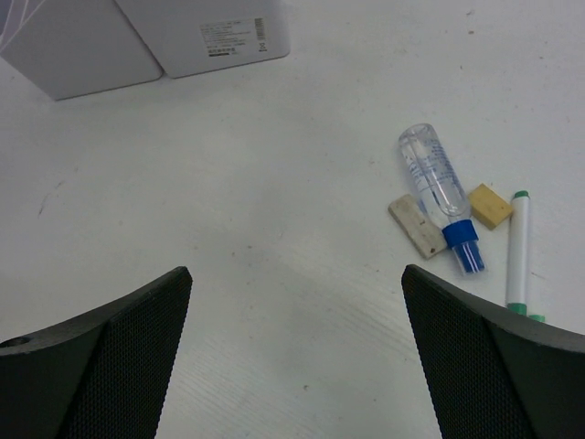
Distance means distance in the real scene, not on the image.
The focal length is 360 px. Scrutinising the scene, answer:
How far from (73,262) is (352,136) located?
29.1cm

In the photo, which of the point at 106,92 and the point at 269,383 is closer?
the point at 269,383

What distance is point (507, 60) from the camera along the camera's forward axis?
0.346m

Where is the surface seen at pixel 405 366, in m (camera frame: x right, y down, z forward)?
(0.077, 0.103, 0.262)

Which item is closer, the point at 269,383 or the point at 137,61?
the point at 269,383

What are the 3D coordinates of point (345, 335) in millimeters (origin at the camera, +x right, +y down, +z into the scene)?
(35, 85, 277)

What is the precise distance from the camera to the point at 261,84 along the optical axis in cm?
38.4

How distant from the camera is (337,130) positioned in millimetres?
347

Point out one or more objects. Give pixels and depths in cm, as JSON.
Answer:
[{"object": "blue cap", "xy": [462, 234], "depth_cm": 26.7}, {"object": "green-tipped marker", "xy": [518, 251], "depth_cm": 27.5}]

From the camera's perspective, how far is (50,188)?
0.377 m

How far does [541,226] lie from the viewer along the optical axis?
0.930ft

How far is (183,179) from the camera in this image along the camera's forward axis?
13.93 inches

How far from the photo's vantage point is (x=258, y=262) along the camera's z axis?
31.0 cm

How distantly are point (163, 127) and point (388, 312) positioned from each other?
0.294m

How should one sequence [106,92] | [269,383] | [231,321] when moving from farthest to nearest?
[106,92], [231,321], [269,383]

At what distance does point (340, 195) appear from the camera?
0.321m

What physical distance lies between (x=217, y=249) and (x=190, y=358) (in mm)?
93

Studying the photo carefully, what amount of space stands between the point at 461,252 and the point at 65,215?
0.372 m
